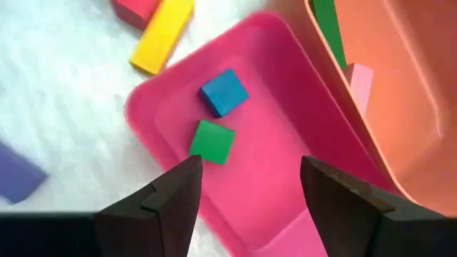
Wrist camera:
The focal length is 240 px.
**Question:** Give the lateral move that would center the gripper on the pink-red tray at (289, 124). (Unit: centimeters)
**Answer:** right: 5.1

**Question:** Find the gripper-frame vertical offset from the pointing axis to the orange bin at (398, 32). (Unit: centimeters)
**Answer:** up: 6.6

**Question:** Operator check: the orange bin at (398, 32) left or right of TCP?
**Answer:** right

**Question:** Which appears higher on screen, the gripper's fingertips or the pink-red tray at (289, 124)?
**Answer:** the pink-red tray at (289, 124)

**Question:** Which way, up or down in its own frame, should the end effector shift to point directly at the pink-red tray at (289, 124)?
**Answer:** down

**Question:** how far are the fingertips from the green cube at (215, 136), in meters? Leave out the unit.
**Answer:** 0.086

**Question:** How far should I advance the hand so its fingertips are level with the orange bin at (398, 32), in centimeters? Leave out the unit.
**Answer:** 19.8

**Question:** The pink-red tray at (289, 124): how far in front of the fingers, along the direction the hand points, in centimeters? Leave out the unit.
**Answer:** 13.0

